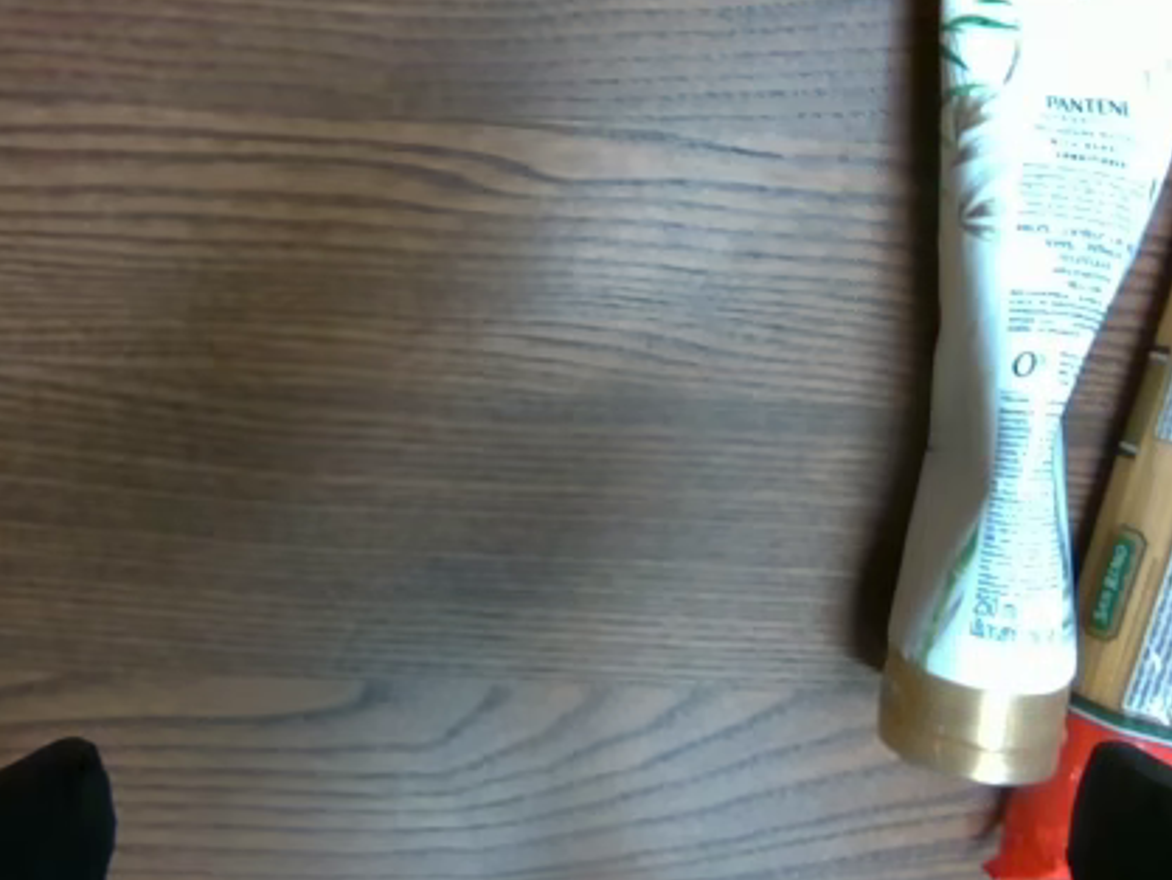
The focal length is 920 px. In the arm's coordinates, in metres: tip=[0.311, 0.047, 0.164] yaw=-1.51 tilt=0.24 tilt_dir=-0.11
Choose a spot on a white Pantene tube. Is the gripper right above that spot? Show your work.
White Pantene tube: pixel (1075, 40)
Spot straight below the gripper: (549, 456)
Offset right in the image ≈ 0.126 m
Offset up in the image ≈ 0.110 m
Image right, in the arm's axes = (cos(yaw), sin(yaw)) = (cos(-1.51), sin(-1.51)) = (0.061, -0.998)
Image up, in the arm's axes = (-sin(yaw), cos(yaw)) = (0.998, 0.061)
Move = offset right × image right + offset up × image up = 0.126 × (0.061, -0.998) + 0.110 × (0.998, 0.061) = (0.117, -0.119) m
Target = tip + move = (0.311, 0.047) + (0.117, -0.119) = (0.428, -0.072) m
Distance to move = √(0.117² + (-0.119)²) = 0.167 m
Lined up (within 0.02 m)? 0.167 ≥ 0.02, so no
